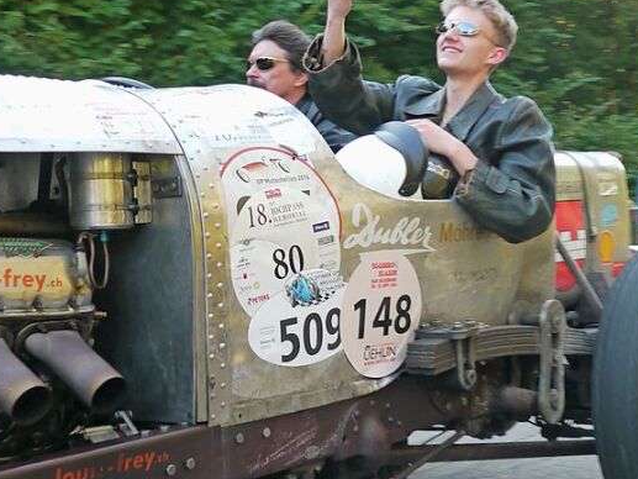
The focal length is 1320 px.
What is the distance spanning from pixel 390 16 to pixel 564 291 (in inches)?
370

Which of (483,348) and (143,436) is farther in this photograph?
(483,348)

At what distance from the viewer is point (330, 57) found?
455 centimetres

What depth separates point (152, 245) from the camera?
10.9 ft

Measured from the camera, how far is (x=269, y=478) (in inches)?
146

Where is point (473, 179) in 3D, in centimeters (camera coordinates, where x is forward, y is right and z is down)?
(409, 48, -19)

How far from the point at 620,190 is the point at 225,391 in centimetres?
265

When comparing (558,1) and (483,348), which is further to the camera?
(558,1)

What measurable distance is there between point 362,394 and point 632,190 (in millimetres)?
15982

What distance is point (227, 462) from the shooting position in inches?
131

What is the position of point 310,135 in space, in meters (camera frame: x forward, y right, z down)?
(3.67, -0.02, -0.29)

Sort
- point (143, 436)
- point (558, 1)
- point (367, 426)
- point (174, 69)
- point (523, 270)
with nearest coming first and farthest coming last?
point (143, 436) → point (367, 426) → point (523, 270) → point (174, 69) → point (558, 1)

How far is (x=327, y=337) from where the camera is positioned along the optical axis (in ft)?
12.0

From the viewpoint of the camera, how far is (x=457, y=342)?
406cm

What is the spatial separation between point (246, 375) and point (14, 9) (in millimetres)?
7320

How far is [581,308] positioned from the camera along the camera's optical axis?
4967 mm

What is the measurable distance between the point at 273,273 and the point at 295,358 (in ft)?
0.86

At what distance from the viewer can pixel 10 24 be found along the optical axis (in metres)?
9.61

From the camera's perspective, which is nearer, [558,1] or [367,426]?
[367,426]

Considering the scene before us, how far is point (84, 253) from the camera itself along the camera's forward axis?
325 centimetres

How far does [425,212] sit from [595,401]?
904mm

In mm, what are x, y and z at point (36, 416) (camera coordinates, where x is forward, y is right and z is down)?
(2979, -624, 393)

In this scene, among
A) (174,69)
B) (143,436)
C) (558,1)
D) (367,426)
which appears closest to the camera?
(143,436)
